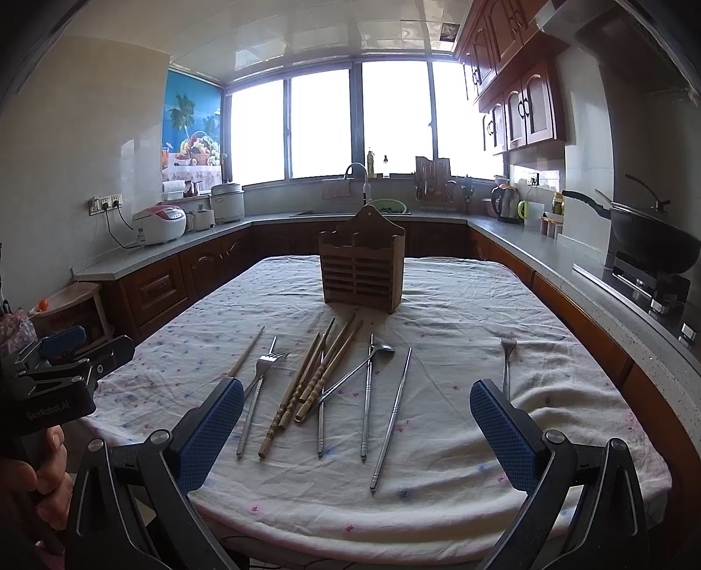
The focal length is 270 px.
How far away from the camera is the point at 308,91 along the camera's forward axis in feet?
6.384

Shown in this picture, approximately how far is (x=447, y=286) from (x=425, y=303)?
0.362 feet

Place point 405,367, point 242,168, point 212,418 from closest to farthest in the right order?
point 212,418, point 405,367, point 242,168

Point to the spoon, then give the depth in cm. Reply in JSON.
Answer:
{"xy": [381, 348], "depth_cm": 37.2}

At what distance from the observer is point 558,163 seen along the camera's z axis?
109.6cm

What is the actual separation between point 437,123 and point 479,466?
2460mm

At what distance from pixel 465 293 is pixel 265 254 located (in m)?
1.570

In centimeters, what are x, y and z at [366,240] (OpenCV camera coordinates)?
(1.8, -11.1, 49.2)

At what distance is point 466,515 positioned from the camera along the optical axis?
144 millimetres

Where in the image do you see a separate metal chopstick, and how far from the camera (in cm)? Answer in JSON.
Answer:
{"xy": [393, 417], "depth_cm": 25.8}

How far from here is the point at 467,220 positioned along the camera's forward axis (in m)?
1.471

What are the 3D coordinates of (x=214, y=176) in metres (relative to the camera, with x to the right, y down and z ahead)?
(-1.369, -1.211, 2.153)

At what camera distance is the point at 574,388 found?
24.5 cm

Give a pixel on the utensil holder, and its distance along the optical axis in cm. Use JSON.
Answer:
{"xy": [361, 267], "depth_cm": 47.9}

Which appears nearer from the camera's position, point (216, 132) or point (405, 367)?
point (405, 367)

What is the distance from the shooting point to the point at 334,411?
0.272 metres

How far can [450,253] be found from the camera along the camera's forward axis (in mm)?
1579

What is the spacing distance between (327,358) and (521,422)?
0.973 ft

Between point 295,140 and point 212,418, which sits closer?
point 212,418

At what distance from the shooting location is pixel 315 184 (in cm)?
211.8
